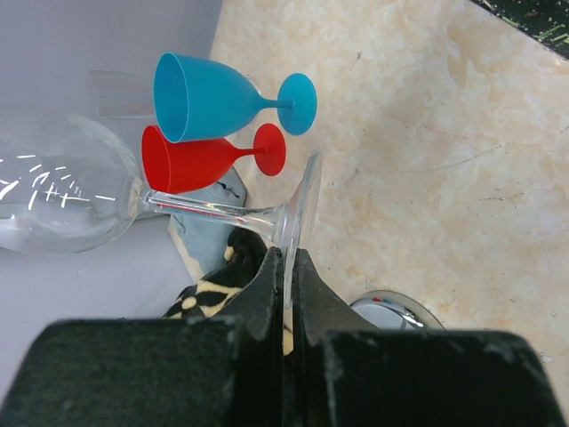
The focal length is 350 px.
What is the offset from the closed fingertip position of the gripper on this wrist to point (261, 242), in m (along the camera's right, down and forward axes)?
(-0.044, 0.025, 0.398)

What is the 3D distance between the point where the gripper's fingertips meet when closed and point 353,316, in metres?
0.070

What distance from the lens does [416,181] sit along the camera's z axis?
0.332 meters

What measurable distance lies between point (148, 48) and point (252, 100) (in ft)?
1.099

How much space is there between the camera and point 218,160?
41.3 cm

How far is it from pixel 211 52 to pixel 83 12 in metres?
0.187

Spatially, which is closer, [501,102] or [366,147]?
[501,102]

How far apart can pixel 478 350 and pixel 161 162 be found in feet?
1.408

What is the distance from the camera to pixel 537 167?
0.255m

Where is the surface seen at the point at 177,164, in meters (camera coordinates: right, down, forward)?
(-0.119, -0.053, 0.371)

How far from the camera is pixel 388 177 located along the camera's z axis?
35.4 centimetres

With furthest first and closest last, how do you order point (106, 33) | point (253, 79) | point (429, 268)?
point (106, 33), point (253, 79), point (429, 268)

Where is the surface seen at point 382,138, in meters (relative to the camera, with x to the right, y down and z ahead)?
(0.095, -0.077, 0.352)

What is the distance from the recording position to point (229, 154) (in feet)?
1.419

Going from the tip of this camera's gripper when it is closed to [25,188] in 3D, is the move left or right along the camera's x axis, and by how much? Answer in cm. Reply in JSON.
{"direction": "left", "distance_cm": 10.7}

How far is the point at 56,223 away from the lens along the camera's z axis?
141mm

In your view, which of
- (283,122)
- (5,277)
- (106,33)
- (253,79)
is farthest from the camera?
(5,277)

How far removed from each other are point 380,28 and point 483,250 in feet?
0.745

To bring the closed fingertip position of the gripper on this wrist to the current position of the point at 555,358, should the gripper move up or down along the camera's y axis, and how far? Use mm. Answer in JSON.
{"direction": "down", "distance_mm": 93}

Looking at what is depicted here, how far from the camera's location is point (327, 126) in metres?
0.407

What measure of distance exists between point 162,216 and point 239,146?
0.443 metres

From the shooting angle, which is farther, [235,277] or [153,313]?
[153,313]

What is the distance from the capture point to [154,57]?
60.0 centimetres

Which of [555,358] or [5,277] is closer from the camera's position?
[555,358]

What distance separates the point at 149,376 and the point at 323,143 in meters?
0.402

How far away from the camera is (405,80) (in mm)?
322

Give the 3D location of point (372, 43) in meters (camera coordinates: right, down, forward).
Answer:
(0.082, -0.169, 0.342)
